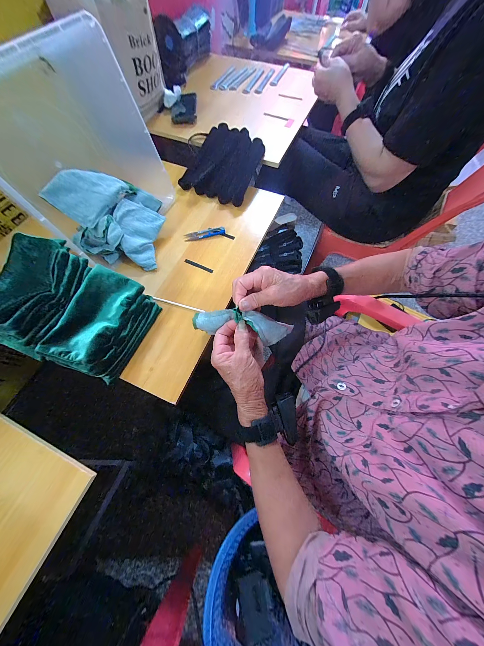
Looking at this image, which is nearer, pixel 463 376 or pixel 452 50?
pixel 463 376

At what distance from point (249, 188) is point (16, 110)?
0.48 metres

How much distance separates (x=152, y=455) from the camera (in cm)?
71.9

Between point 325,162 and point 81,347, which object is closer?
point 81,347

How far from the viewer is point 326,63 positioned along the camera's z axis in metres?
0.50

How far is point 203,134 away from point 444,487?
87.6 centimetres

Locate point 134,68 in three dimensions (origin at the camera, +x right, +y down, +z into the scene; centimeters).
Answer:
(-27.8, -66.0, 54.0)

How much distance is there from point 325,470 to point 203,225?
599 mm

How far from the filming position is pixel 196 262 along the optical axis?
0.50 m

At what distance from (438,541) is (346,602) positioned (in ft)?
0.33

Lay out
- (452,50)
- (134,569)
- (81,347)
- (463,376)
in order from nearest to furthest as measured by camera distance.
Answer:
(463,376) < (81,347) < (452,50) < (134,569)

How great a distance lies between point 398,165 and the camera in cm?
47.2

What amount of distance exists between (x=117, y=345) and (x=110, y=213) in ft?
1.04

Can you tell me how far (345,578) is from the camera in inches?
7.88

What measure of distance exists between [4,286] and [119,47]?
2.032ft

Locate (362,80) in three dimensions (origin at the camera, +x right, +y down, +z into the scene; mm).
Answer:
(329, -660, 567)

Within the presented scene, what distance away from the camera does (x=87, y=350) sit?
13.21 inches

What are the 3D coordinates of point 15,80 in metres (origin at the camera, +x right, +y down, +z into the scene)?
(-0.395, -0.423, 0.364)

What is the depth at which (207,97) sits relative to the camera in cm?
71.6

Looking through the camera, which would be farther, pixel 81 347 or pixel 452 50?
pixel 452 50

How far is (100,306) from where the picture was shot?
38.1 cm

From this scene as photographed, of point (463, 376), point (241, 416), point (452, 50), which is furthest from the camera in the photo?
point (452, 50)

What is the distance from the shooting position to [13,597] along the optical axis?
0.26m
